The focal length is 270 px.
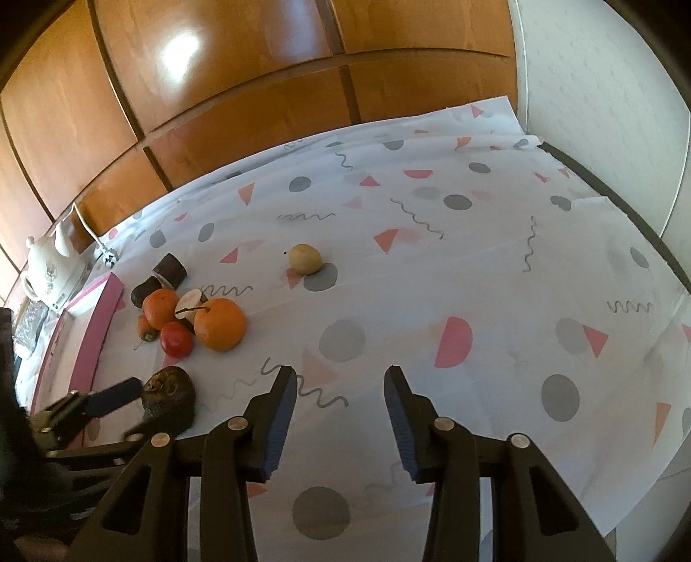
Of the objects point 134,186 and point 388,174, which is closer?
point 388,174

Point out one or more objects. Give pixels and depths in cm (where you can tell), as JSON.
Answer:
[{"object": "chunk", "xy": [171, 394], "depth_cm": 14.5}, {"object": "small yellowish fruit", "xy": [305, 258], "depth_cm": 21.0}, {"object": "white kettle", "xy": [52, 273]}, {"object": "white wall", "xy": [605, 108]}]

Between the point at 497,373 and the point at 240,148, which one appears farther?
the point at 240,148

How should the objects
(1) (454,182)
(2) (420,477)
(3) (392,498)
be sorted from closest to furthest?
(2) (420,477), (3) (392,498), (1) (454,182)

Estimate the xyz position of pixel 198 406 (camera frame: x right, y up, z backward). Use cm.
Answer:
(-10.0, -7.5, -15.9)

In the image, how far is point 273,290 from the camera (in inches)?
8.53

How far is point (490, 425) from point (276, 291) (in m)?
0.183

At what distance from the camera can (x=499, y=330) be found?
0.482 feet

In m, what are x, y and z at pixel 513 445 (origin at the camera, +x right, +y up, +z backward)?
(0.054, -0.045, -0.061)

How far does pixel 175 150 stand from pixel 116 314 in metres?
0.319

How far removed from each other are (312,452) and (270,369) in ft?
0.209

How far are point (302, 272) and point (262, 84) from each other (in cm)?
36.6

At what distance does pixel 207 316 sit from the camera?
0.172 m

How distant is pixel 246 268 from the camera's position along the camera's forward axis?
9.66 inches

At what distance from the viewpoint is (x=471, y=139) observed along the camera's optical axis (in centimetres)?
29.1

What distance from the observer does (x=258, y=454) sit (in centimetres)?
6.6

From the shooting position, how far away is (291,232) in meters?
0.264

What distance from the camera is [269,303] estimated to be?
20.7cm
